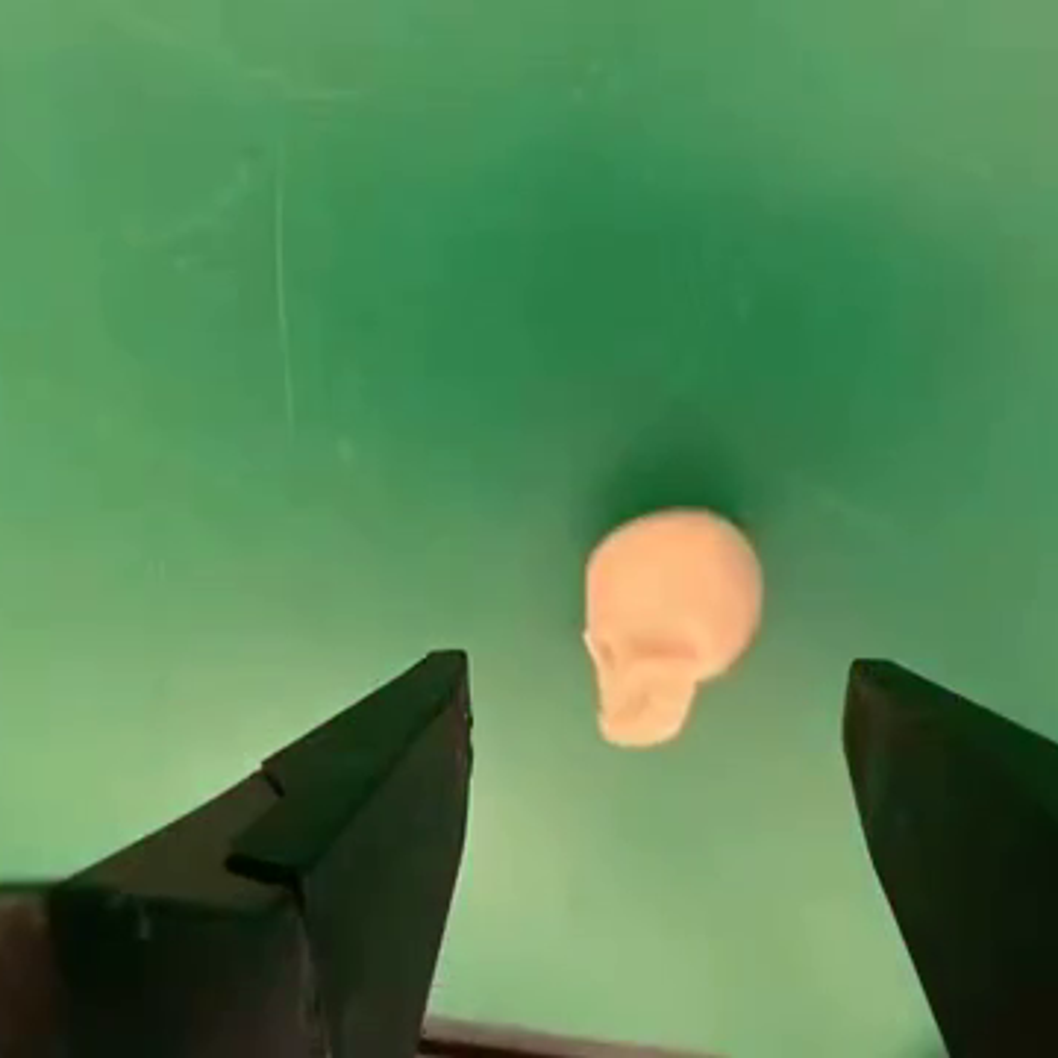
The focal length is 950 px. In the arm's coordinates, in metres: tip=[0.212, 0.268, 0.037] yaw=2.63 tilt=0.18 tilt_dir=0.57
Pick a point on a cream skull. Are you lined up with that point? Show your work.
Cream skull: at (671, 621)
Where the gripper would land: (672, 648)
Offset right in the picture ≈ 0.000 m
Offset up in the picture ≈ 0.004 m
Picture right, in the arm's axes = (cos(yaw), sin(yaw)) = (cos(2.63), sin(2.63)) = (-0.872, 0.490)
Picture up, in the arm's axes = (-sin(yaw), cos(yaw)) = (-0.490, -0.872)
Move = offset right * picture right + offset up * picture up = 0.000 * (-0.872, 0.490) + 0.004 * (-0.490, -0.872) = (-0.002, -0.003) m
Target = tip + move = (0.212, 0.268) + (-0.002, -0.003) = (0.210, 0.265) m
Length of the move = sqrt((-0.002)^2 + (-0.003)^2) = 0.004 m
Lined up (within 0.02 m)? 0.004 < 0.02, so yes
